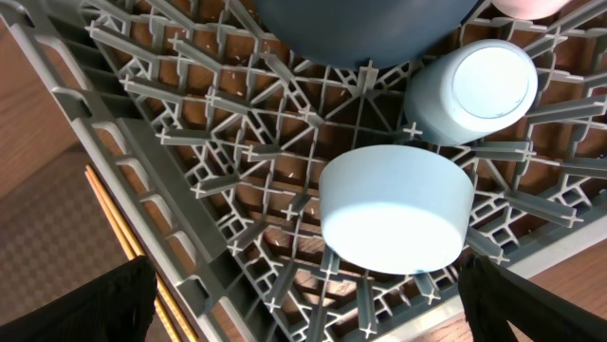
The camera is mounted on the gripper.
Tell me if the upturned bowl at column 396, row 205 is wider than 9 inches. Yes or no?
no
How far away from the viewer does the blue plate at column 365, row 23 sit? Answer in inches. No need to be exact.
8 inches
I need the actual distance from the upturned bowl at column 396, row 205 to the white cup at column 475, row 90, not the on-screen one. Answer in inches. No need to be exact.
3 inches
